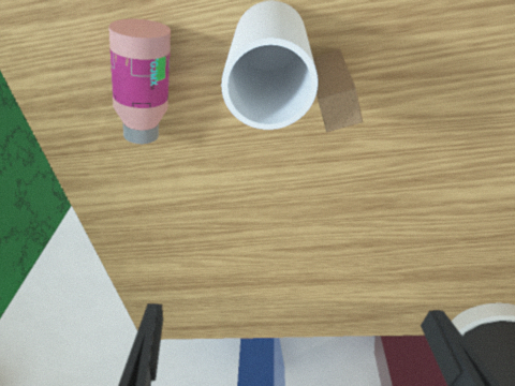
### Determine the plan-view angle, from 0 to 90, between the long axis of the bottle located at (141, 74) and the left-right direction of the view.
80 degrees

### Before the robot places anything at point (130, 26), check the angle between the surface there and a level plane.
90 degrees

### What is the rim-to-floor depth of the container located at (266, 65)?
3.6 in

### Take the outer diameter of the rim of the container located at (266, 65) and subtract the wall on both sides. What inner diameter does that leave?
1.9 in

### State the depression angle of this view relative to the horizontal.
53 degrees

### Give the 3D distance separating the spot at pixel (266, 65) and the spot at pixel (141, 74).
3.9 in

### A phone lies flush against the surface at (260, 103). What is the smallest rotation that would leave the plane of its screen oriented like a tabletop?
90 degrees

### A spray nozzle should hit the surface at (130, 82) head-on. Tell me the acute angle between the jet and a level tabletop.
85 degrees

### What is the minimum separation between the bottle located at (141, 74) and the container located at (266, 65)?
1.8 in

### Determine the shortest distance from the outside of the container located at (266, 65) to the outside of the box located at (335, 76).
0.3 in

